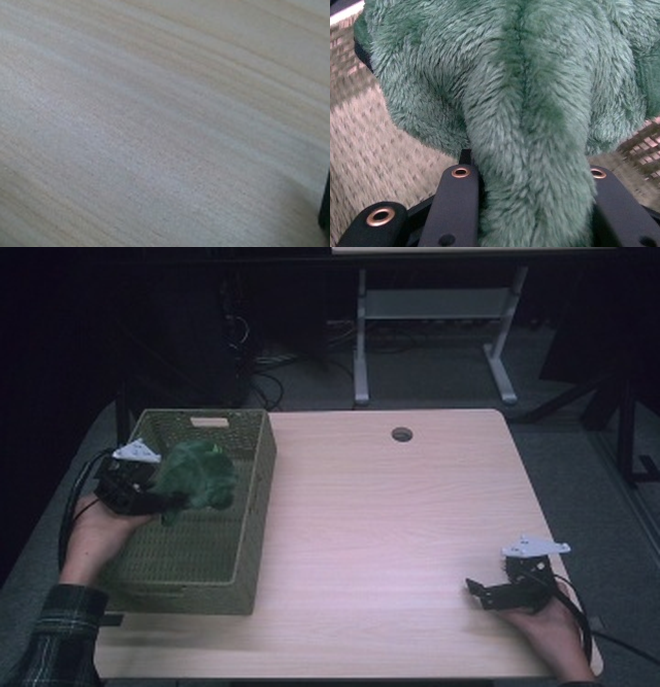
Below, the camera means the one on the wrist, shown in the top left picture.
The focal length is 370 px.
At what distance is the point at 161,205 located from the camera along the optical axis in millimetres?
99

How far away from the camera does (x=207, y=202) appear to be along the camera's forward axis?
10.2 centimetres

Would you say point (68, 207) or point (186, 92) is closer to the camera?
point (68, 207)

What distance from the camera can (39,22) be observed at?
122 millimetres

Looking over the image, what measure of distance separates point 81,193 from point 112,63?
0.145 feet

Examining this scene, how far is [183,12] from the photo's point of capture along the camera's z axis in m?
0.132

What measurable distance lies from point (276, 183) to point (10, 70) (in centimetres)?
8.6

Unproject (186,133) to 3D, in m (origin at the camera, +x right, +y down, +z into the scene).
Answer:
(0.006, 0.003, 0.111)

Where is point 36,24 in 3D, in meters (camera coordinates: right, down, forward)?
(-0.044, -0.034, 0.121)

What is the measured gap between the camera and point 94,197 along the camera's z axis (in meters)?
0.097

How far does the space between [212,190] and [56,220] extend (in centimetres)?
4.3

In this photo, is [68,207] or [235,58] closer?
[68,207]

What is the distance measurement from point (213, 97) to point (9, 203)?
0.223ft

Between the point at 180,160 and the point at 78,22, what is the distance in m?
0.059

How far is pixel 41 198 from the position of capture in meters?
0.095

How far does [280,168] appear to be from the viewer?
0.110 meters

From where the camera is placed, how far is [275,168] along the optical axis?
10.9cm

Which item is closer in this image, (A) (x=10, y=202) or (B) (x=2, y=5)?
(A) (x=10, y=202)

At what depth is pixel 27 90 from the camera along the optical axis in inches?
4.29

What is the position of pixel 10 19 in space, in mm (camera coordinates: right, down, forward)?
(-53, -36, 120)

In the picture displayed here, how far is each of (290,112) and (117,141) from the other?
53mm
